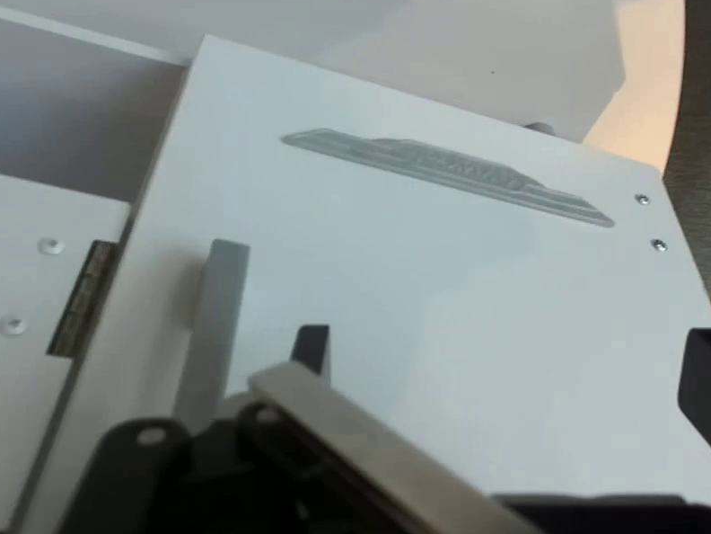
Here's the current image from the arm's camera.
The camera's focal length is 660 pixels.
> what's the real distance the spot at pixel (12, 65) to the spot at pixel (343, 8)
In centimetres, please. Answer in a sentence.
The distance of the spot at pixel (12, 65) from the spot at pixel (343, 8) is about 17.0 centimetres.
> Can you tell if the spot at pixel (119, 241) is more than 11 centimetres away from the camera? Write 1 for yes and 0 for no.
1
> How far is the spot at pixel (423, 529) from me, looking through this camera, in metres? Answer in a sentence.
The camera sees the spot at pixel (423, 529) at a depth of 0.078 metres.
